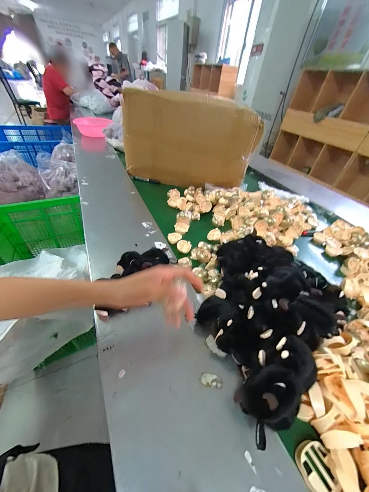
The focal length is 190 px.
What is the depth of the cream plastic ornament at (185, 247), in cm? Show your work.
Edge pixels: (176, 246), (191, 246)
Real size ~ 5.2 cm
Apparent size = 191 - 176 = 15 px
Distance = focal length * real size / apparent size = 190 * 5.2 / 15 = 65.9 cm
